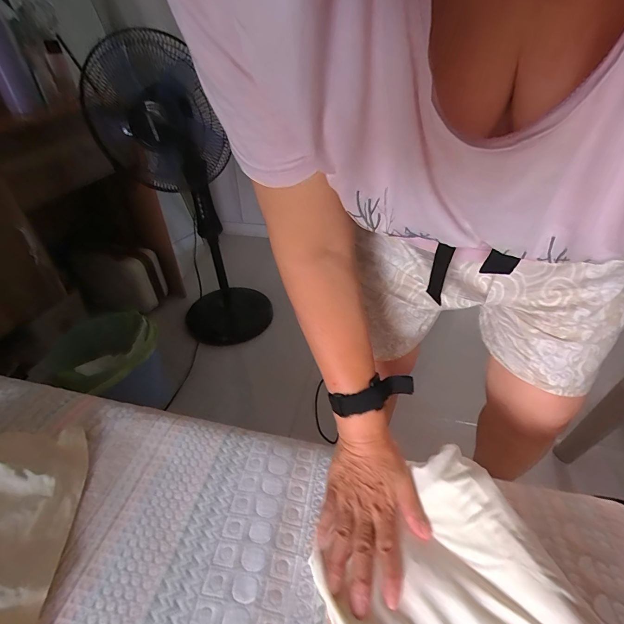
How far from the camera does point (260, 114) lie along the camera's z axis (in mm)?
223

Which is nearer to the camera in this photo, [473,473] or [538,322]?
[473,473]

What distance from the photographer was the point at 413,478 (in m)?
0.38

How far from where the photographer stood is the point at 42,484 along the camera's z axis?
376 mm

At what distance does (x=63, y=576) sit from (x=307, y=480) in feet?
0.81

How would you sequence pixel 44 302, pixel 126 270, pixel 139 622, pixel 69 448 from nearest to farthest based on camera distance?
pixel 139 622, pixel 69 448, pixel 44 302, pixel 126 270

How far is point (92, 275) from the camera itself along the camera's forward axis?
1.19 meters

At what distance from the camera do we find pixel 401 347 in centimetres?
52.0

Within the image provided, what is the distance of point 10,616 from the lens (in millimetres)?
293

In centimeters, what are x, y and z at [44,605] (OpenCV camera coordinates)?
(-23.7, 26.0, 30.8)

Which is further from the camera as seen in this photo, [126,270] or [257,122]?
[126,270]

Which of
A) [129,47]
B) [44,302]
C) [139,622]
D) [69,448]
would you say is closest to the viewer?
[139,622]

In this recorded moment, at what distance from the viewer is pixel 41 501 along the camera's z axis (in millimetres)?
364

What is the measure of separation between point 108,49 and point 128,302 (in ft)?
2.86

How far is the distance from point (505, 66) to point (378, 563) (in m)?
0.41

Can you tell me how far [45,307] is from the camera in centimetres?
104.2

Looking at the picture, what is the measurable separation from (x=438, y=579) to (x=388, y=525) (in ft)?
0.19

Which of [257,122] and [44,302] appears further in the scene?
[44,302]

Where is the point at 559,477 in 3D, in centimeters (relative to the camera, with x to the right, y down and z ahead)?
(60.9, 40.8, 85.7)

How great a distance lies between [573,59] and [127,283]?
1.43 meters

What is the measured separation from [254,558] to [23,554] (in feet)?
0.70

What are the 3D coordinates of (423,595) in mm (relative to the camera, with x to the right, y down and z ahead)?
(99, 253, 310)

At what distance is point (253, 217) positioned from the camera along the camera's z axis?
1.77 metres
